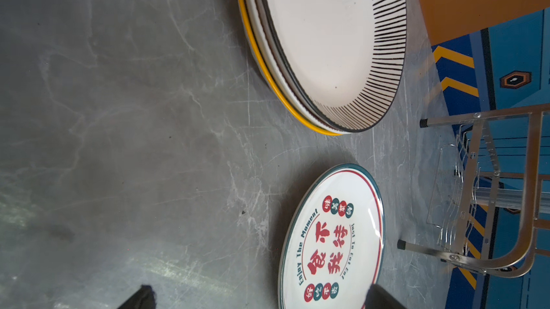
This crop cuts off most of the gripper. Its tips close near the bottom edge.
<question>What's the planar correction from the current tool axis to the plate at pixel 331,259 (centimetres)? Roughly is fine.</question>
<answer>Right: 8 centimetres, down: 11 centimetres.</answer>
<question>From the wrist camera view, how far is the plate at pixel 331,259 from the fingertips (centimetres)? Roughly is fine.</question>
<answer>About 19 centimetres.</answer>
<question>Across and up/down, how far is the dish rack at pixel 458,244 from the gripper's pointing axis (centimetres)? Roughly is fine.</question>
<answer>Right: 30 centimetres, down: 16 centimetres.</answer>
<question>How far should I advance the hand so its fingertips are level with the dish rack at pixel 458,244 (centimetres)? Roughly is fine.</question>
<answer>About 19 centimetres.</answer>
